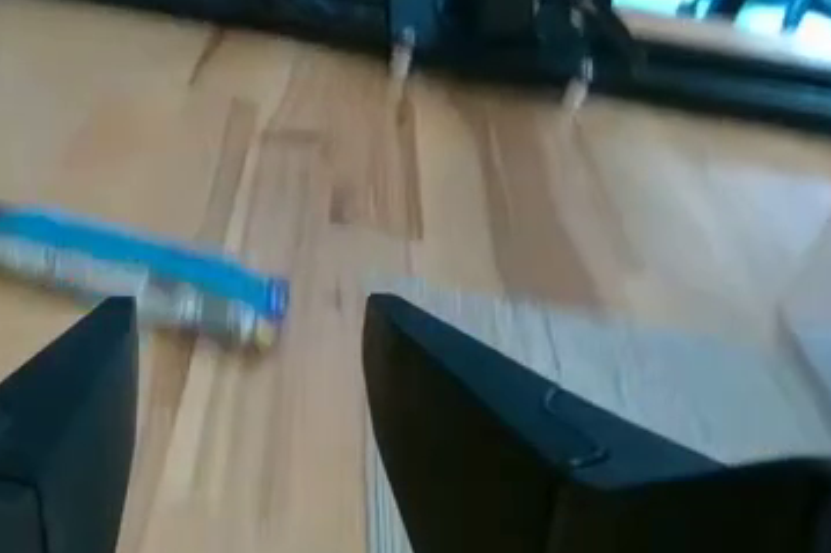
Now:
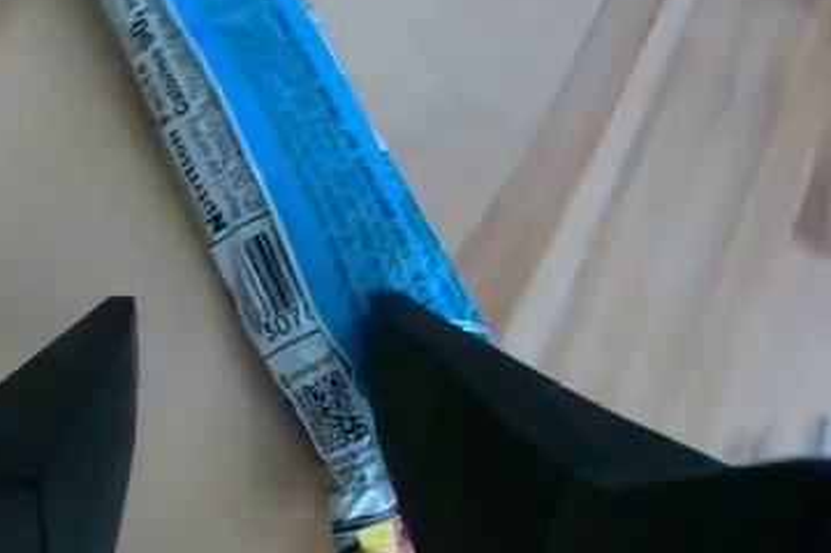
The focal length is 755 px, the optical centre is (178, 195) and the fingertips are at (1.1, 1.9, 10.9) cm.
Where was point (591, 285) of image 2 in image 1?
[248, 258]
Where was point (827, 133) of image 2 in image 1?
[333, 186]
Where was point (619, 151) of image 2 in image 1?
[242, 213]
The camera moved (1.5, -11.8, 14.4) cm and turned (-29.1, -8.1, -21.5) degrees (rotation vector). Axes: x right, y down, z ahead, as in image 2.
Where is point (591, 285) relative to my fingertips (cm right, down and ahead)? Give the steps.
Match in image 1: (248, 258)
Lens distortion: small
Without the rotation = (248, 258) rotated by (29.1, 8.1, 21.5) degrees = (414, -93)
Parallax in y = -93 − 285 = -378 px
Pixels from centre = -93 − 195 = -288 px
Depth = (focal length × move down − pixels from centre × move ahead) / parallax = (755 × (-11.8) − (-288) × 14.4) / (-378) = (-8909 − (-4147.2)) / (-378) = -4761.8 / (-378) = 12.6 cm
Right of the camera = (x − centre x) × depth / focal length = (591 − 178) × 12.6 / 755 = 6.9 cm
Down from the camera = (y − centre y) × depth / focal length = (285 − 195) × 12.6 / 755 = 1.5 cm
Offset = (right, down, depth) − fingertips = (6.9, 1.5, 12.6) − (1.1, 1.9, 10.9) = (5.8, -0.4, 1.7) cm
Between the fingers? no
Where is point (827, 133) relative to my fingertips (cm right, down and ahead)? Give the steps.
Match in image 1: (333, 186)
Lens distortion: small
Without the rotation = (333, 186) rotated by (29.1, 8.1, 21.5) degrees = (548, -140)
Parallax in x = 548 − 827 = -279 px
Pixels from centre = 548 − 178 = 370 px
Depth = (focal length × move right − pixels from centre × move ahead) / parallax = (755 × 1.5 − 370 × 14.4) / (-279) = (1132.5 − 5328) / (-279) = -4195.5 / (-279) = 15.0 cm
Right of the camera ≈ 13.1 cm
Down from the camera ≈ -1.3 cm
Offset = (right, down, depth) − fingertips = (13.1, -1.3, 15.0) − (1.1, 1.9, 10.9) = (12.0, -3.2, 4.1) cm
Between the fingers? no
